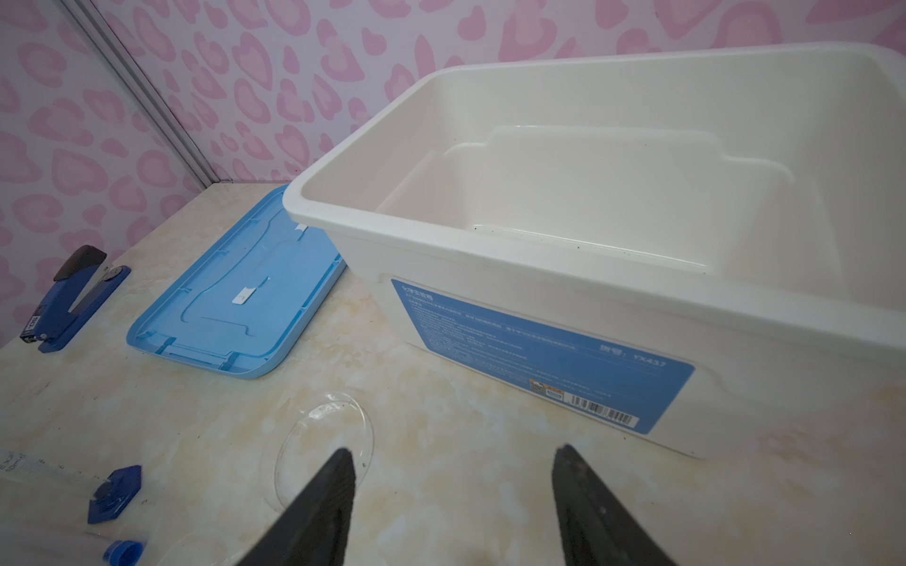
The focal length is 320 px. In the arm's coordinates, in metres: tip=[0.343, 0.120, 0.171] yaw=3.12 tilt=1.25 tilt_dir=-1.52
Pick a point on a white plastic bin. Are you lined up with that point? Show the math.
White plastic bin: pixel (662, 205)
Where the gripper would land, going straight down: (498, 547)
Offset right in the picture ≈ 0.186 m
Offset up in the picture ≈ 0.227 m
Picture right, in the arm's axes = (cos(yaw), sin(yaw)) = (cos(3.12), sin(3.12)) = (-1.000, 0.022)
Picture up, in the arm's axes = (-sin(yaw), cos(yaw)) = (-0.022, -1.000)
Move = offset right × picture right + offset up × picture up = 0.186 × (-1.000, 0.022) + 0.227 × (-0.022, -1.000) = (-0.191, -0.223) m
New position = tip + move = (0.343, 0.120) + (-0.191, -0.223) = (0.152, -0.103) m
Distance to move = √((-0.191)² + (-0.223)²) = 0.294 m
Lined up (within 0.02 m)? 0.294 ≥ 0.02, so no
